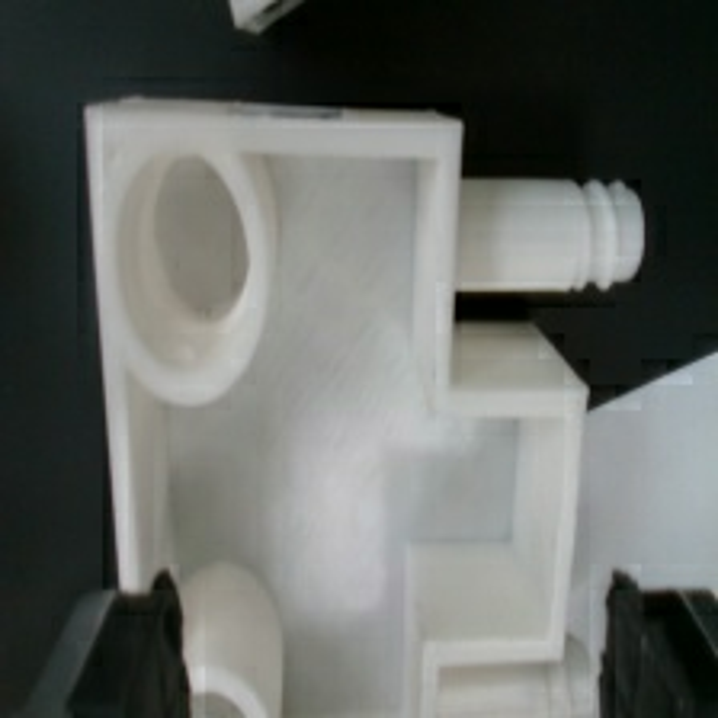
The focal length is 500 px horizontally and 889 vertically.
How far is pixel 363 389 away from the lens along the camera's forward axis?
0.136 m

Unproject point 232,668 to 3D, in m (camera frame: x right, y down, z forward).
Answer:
(-0.031, 0.042, 0.120)

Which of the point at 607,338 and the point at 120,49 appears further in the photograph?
the point at 607,338

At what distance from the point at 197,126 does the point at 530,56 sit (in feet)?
0.270

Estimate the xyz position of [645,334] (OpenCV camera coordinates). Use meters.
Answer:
(0.080, -0.003, 0.144)

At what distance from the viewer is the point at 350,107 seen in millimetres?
126

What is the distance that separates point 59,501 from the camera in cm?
13.8

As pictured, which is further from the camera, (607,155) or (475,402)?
(607,155)

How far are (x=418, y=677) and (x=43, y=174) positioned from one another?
116 millimetres

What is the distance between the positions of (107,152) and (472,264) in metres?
0.076

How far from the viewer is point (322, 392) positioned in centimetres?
13.5

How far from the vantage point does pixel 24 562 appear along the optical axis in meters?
0.140

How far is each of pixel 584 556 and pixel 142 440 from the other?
126mm

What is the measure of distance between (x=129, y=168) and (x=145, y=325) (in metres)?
0.020

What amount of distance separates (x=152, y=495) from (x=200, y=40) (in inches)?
2.44

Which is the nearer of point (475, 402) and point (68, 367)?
point (475, 402)

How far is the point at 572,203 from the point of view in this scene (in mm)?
116

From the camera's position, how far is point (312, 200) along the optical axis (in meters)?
0.127

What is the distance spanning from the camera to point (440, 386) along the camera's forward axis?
11.0 centimetres

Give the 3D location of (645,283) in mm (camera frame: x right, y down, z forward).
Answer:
(78, -11, 141)

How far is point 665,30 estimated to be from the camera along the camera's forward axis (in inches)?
5.10
